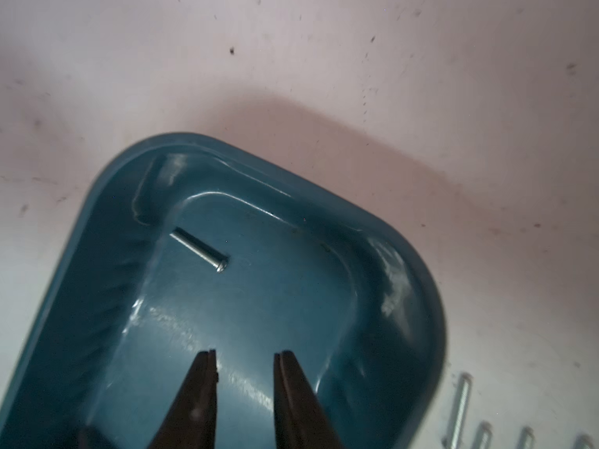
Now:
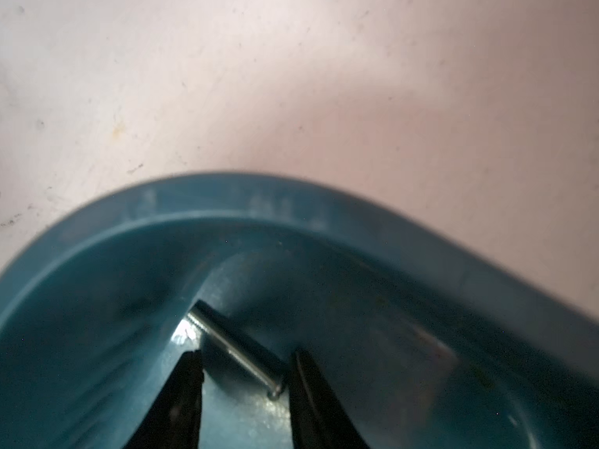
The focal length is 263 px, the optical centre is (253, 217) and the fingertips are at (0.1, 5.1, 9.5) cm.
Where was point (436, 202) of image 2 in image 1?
[295, 159]
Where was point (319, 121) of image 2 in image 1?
[235, 123]
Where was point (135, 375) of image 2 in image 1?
[140, 276]
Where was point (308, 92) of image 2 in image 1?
[228, 108]
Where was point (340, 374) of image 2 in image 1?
[253, 253]
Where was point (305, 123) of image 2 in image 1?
[228, 125]
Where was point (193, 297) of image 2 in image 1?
[172, 226]
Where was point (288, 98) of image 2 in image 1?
[219, 112]
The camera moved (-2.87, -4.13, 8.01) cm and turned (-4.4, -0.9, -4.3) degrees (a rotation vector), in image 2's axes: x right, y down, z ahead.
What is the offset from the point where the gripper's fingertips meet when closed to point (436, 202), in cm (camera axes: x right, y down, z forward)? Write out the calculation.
Match in image 1: (295, 159)
Lens distortion: small
With the camera's turn undone = (295, 159) rotated by (4.4, 0.9, 4.3) degrees = (305, 141)
Disparity in x = 305 - 436 = -131 px
Pixels from centre = 305 - 253 = 52 px
Depth = (focal length × move right - pixels from centre × move ahead) / disparity = (263 × (-2.87) - 52 × 8.01) / (-131) = (-754.81 - 416.52) / (-131) = -1171.33 / (-131) = 8.9 cm
Right of the camera = (x - centre x) × depth / focal length = (436 - 253) × 8.9 / 263 = 6.2 cm
Down from the camera = (y - centre y) × depth / focal length = (202 - 217) × 8.9 / 263 = -0.5 cm
Offset = (right, down, depth) - fingertips = (6.2, -0.5, 8.9) - (0.1, 5.1, 9.5) = (6.1, -5.6, -0.6) cm
If I closed now, would that point be between the fingertips? no
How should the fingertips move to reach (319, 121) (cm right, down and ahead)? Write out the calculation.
Match in image 1: (235, 123)
Lens distortion: small
With the camera's turn undone = (235, 123) rotated by (4.4, 0.9, 4.3) degrees = (247, 99)
Disparity in x = 247 - 319 = -72 px
Pixels from centre = 247 - 253 = -6 px
Depth = (focal length × move right - pixels from centre × move ahead) / disparity = (263 × (-2.87) - (-6) × 8.01) / (-72) = (-754.81 - (-48.06)) / (-72) = -706.75 / (-72) = 9.8 cm
Right of the camera ≈ 2.5 cm
Down from the camera ≈ -3.4 cm
Offset = (right, down, depth) - fingertips = (2.5, -3.4, 9.8) - (0.1, 5.1, 9.5) = (2.4, -8.5, 0.3) cm
If I closed now, would that point be between the fingertips? no
